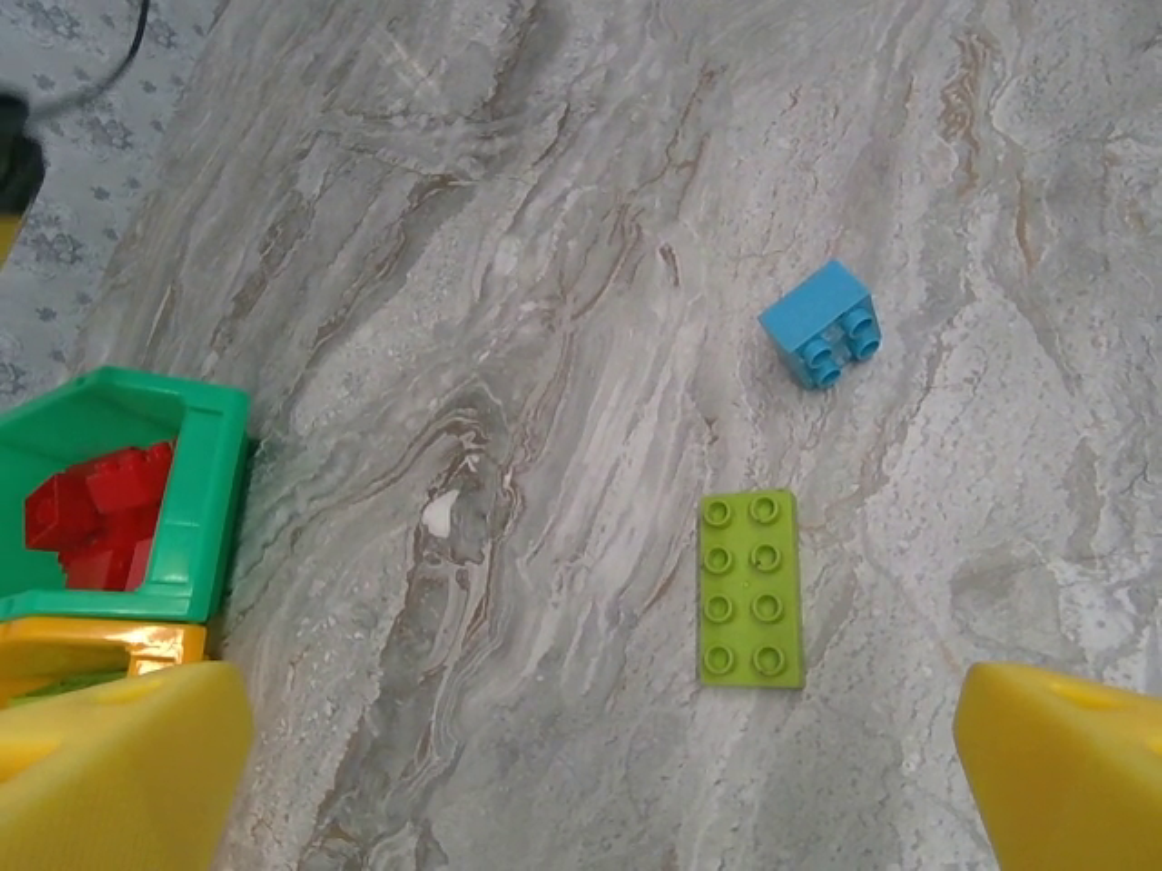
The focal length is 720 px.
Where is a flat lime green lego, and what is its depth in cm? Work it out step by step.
Location: (750, 588)
Edge pixels: (751, 492), (751, 686)
Size in pixels = 686 - 492 = 194 px
Actual size ≈ 6.3 cm
Depth = focal length × actual size / size in pixels = 720 × 6.3 / 194 = 23.4 cm
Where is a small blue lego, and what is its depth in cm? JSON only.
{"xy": [821, 322], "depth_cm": 23.0}
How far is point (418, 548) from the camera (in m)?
0.316
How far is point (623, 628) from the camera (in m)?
0.258
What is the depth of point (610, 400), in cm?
29.7
